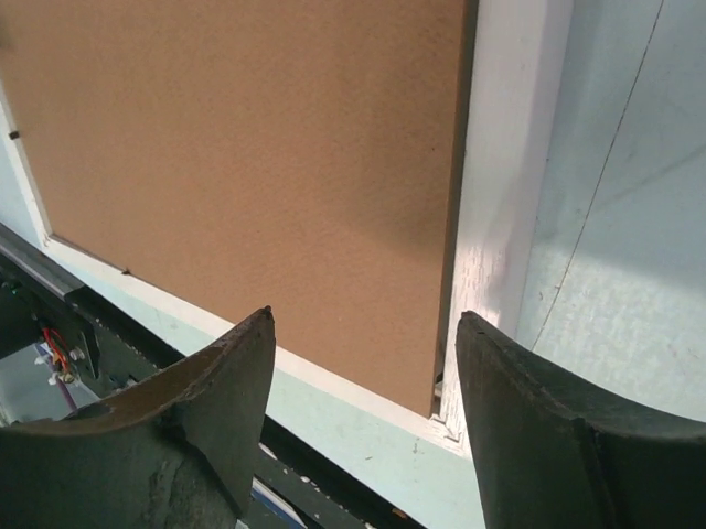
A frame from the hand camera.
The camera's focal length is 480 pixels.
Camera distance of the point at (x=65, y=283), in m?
Looks like 0.434 metres.

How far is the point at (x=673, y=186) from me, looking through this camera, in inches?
The point at (x=673, y=186) sits about 5.1 inches away.

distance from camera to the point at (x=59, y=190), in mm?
Approximately 309 millimetres.

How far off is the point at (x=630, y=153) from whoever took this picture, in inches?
5.2 inches, roughly.

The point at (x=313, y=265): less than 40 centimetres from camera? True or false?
true

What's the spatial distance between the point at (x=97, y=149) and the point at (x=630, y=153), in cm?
Approximately 25.2 centimetres.

